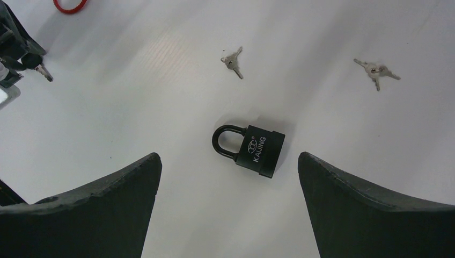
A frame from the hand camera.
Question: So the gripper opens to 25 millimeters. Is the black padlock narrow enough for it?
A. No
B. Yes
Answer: A

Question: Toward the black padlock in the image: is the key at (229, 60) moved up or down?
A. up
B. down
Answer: B

